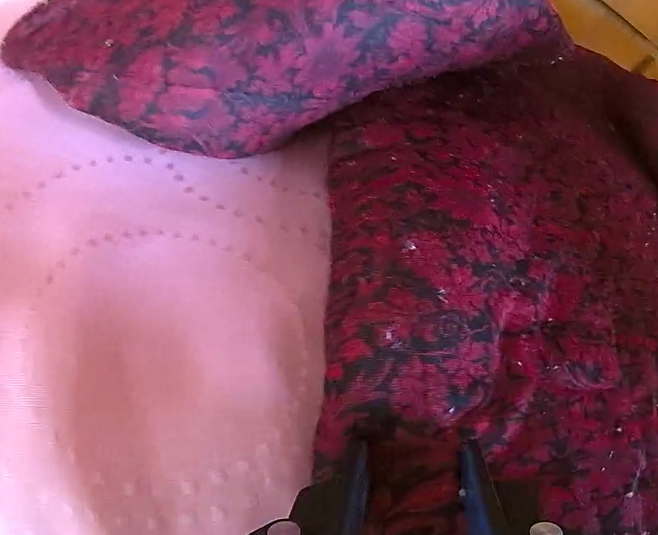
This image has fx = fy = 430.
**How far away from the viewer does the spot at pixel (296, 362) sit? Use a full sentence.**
The spot at pixel (296, 362) is at a depth of 0.134 m.

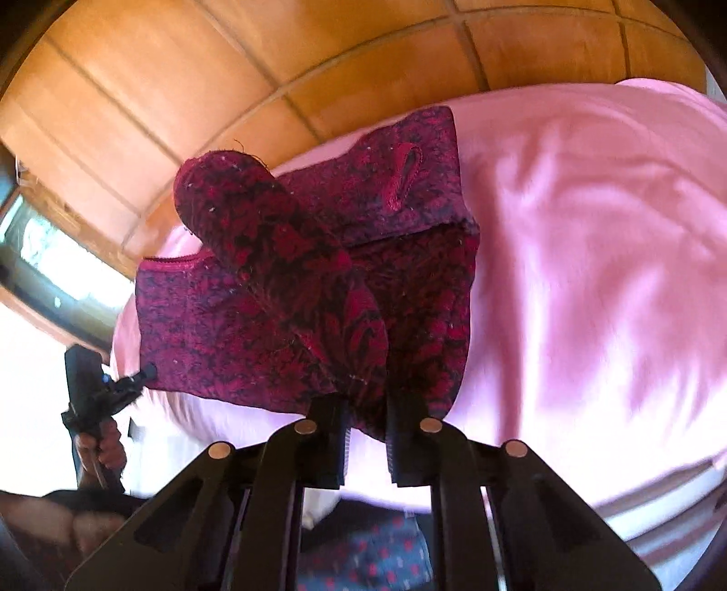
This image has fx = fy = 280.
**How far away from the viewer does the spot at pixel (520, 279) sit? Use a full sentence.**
The spot at pixel (520, 279) is at a depth of 0.200 m.

